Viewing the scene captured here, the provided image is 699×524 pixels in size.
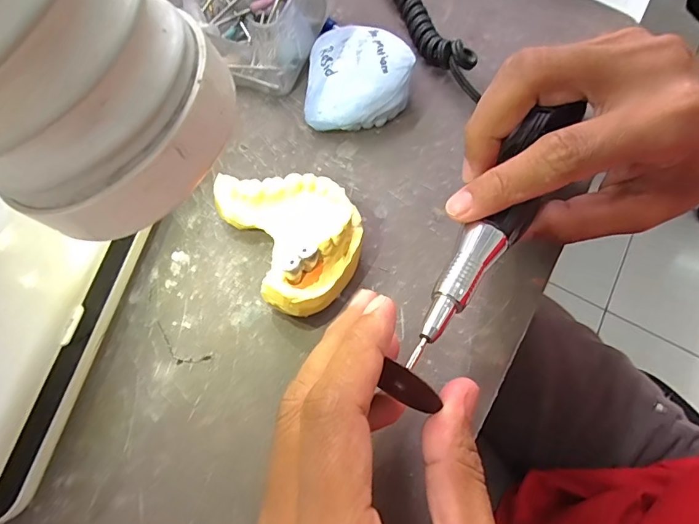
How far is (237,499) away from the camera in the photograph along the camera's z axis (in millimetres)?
176

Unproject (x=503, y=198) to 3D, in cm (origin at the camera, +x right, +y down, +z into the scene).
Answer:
(5.8, -2.4, 17.1)

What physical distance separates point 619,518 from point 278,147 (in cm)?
37.1

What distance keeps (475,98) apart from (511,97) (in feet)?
0.331

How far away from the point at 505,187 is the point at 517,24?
0.194 m

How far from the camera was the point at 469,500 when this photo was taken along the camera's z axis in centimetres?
13.4

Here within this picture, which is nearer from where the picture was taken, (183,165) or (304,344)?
(183,165)

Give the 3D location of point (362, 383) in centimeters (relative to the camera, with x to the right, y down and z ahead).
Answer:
(0.3, 3.3, 12.4)

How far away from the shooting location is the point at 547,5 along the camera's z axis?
12.28 inches

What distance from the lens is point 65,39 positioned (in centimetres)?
8.1

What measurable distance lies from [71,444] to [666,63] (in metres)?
0.268

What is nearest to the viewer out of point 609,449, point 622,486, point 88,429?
point 88,429

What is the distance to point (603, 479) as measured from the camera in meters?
0.389

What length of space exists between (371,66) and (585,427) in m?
0.381

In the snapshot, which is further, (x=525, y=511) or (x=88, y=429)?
(x=525, y=511)

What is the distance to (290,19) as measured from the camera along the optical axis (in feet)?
0.867

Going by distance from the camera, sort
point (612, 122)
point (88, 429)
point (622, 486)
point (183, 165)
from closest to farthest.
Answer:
point (183, 165) → point (612, 122) → point (88, 429) → point (622, 486)

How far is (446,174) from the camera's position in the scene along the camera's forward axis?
0.250 m

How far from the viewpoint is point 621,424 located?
0.419 meters

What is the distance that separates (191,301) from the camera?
0.211 metres

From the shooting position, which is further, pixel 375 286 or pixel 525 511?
pixel 525 511

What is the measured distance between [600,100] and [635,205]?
0.050m

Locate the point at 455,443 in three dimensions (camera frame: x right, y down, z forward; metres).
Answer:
(0.033, 0.056, 0.140)
